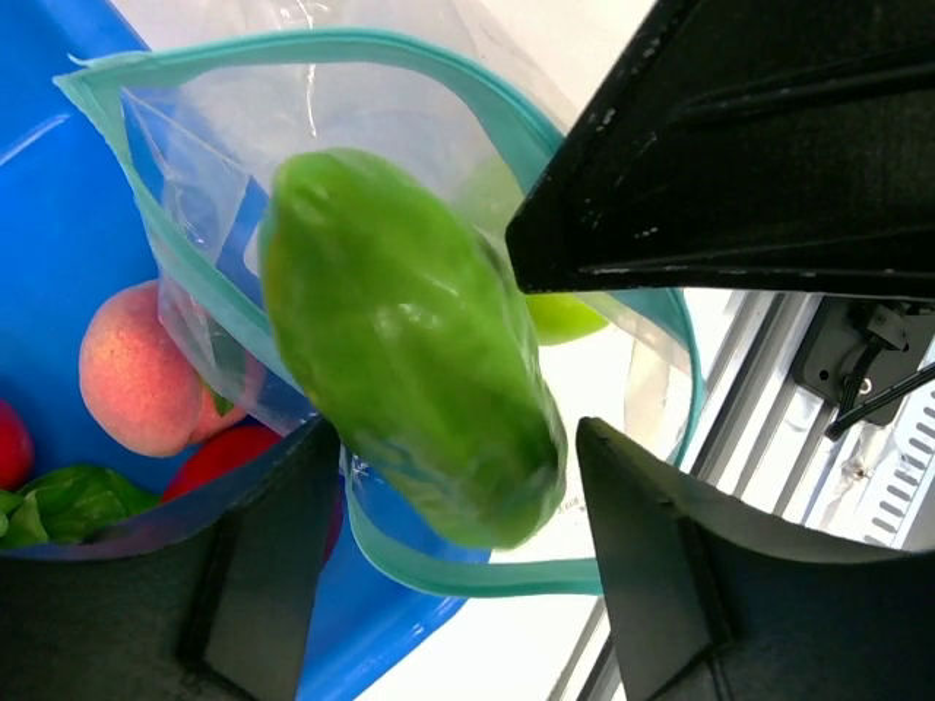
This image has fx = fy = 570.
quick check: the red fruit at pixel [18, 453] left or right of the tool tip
left
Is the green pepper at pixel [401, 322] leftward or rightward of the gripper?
left
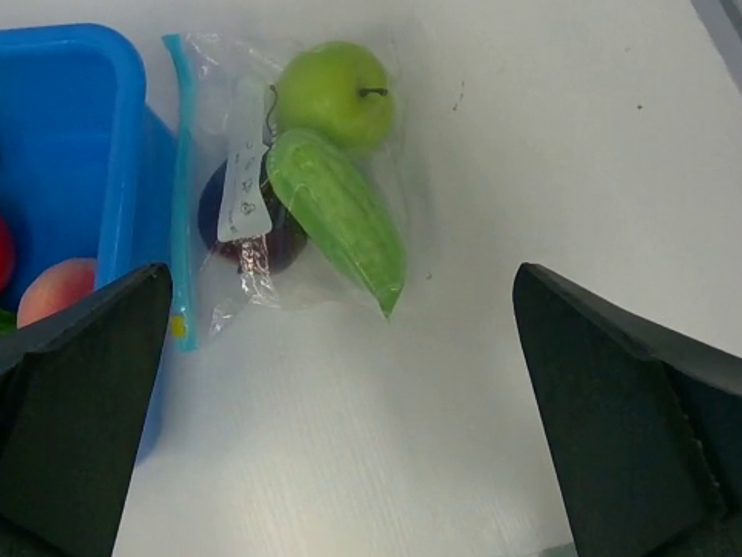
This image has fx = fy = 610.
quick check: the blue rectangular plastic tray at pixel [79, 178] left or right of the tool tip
left
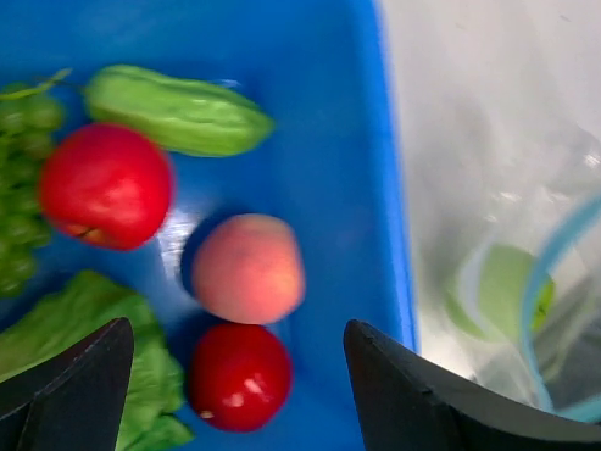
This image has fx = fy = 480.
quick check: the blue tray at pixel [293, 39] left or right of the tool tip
right
